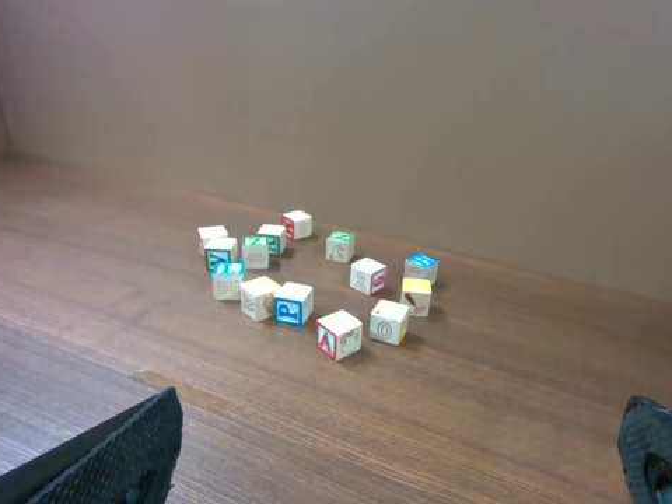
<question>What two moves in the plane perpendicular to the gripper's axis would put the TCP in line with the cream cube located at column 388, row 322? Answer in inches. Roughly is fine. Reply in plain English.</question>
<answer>In the gripper's own frame, pointing the fingers straight at the cream cube located at column 388, row 322 calls for a shift of 1 inch to the left and 7 inches down.</answer>
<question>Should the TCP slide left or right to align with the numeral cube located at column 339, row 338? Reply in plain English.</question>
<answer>Should be left.</answer>
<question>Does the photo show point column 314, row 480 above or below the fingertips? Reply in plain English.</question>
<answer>Point column 314, row 480 appears below the fingertips in the photo.</answer>
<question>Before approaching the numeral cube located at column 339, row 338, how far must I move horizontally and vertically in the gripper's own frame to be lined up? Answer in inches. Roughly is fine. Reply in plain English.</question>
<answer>The in-plane displacement from the gripper axis to the numeral cube located at column 339, row 338 amounts to 2 inches to the left and 6 inches down.</answer>
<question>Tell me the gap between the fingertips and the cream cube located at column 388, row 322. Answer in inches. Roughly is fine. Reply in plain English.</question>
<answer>13 inches from the fingertips.</answer>
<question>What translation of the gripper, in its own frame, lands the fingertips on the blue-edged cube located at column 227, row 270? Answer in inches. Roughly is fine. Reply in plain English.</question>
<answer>It's 7 inches to the left, 6 inches down and 14 inches forward.</answer>
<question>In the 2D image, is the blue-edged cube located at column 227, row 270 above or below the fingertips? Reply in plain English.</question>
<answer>The blue-edged cube located at column 227, row 270 appears above the fingertips in the 2D image.</answer>
